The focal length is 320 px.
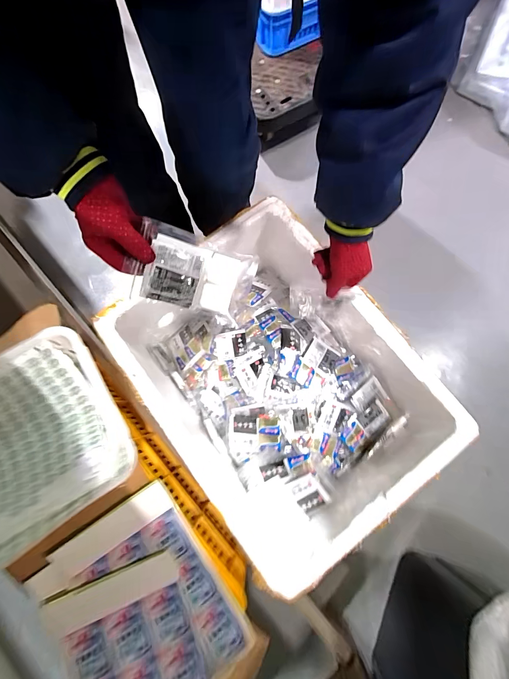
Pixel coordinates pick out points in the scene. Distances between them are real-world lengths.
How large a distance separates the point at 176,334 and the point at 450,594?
841 millimetres

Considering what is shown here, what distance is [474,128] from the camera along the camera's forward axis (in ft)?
3.56

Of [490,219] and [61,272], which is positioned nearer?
[61,272]

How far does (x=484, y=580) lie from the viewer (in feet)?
2.20

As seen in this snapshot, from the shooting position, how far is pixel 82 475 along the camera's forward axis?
459 mm

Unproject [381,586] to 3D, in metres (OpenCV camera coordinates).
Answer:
(0.306, 0.598, 0.769)

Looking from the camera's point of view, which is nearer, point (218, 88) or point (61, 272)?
point (218, 88)

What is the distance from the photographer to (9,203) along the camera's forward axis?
3.065ft

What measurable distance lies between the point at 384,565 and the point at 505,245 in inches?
40.72

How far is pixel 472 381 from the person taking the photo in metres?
0.95

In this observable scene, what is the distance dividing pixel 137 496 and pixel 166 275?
356mm

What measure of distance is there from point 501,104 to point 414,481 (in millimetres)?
1169

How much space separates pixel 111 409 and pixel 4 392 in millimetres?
187

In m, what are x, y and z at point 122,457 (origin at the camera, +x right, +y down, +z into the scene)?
(-0.191, 0.171, 0.460)

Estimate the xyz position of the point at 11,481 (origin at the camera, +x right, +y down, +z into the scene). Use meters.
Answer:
(-0.374, 0.218, 0.488)

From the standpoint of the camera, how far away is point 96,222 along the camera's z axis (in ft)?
1.15

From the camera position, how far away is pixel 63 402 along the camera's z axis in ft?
1.68

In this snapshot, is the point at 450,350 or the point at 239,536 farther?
the point at 450,350

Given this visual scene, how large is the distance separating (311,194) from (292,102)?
231mm

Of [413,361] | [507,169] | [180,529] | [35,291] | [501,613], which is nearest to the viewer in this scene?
[501,613]

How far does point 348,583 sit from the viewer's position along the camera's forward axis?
2.495 ft

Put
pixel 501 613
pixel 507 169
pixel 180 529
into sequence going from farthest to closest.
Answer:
1. pixel 507 169
2. pixel 180 529
3. pixel 501 613

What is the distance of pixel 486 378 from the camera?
0.94 m
